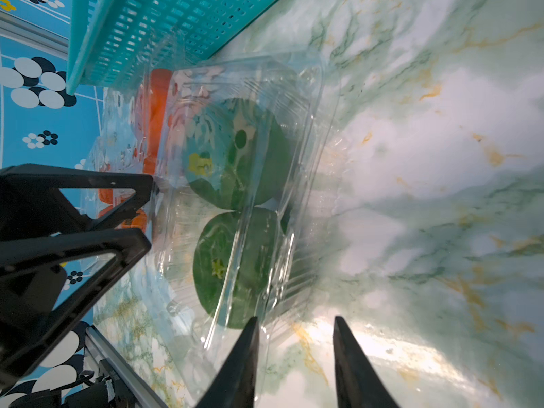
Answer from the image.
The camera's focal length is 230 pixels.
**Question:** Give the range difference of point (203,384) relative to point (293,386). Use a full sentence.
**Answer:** The front-to-back separation from point (293,386) back to point (203,384) is 3.0 inches.

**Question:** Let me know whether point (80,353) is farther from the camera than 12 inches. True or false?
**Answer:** True

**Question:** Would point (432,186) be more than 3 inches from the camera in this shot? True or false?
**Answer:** True

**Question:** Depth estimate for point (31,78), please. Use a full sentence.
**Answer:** The distance between the lens and point (31,78) is 24.5 inches.

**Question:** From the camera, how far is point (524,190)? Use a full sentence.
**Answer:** Point (524,190) appears at a camera distance of 3.5 inches.

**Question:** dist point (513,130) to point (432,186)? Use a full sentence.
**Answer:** distance from point (513,130) to point (432,186) is roughly 1.5 inches

